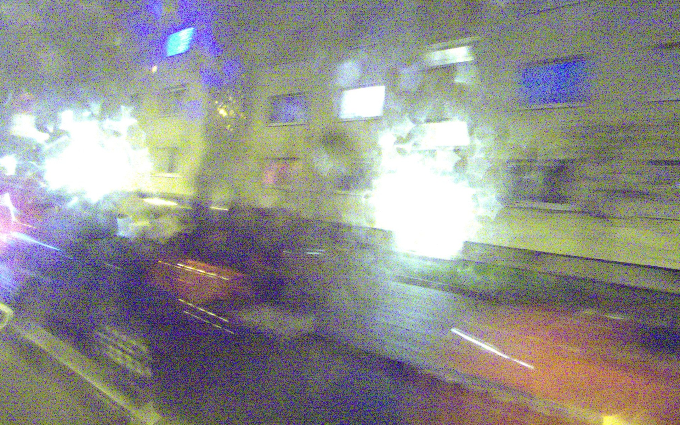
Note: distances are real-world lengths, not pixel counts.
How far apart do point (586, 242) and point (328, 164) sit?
9.02 metres

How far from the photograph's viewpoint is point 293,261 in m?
3.27

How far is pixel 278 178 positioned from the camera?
13.2m

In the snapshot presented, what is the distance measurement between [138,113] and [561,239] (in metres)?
20.7

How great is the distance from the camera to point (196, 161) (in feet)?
49.6

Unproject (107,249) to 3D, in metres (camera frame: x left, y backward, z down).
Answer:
(1.87, -2.79, 0.21)

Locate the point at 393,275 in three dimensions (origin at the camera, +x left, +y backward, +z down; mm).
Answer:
(-1226, -8207, 1208)

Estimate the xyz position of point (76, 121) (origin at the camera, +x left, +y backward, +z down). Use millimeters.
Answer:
(17398, -22960, -6345)

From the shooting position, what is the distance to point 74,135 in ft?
76.0

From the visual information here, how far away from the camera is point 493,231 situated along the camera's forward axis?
34.9 feet

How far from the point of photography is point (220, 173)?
1590 centimetres

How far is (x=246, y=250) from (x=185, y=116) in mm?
14772

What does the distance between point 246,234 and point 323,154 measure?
11264mm

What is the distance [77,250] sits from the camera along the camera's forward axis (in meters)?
2.99

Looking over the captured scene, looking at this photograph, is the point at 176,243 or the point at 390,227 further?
the point at 390,227

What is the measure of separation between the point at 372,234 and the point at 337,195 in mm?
2168

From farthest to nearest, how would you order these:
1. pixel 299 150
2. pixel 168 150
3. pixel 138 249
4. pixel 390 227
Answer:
pixel 168 150, pixel 299 150, pixel 390 227, pixel 138 249

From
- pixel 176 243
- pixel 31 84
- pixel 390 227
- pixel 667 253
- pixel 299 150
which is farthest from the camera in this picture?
pixel 31 84

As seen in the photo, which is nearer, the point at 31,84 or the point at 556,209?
the point at 556,209

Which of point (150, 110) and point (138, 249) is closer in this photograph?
point (138, 249)

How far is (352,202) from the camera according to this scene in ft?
44.4

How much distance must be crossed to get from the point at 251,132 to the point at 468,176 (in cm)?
1059

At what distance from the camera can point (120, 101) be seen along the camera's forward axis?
1946cm
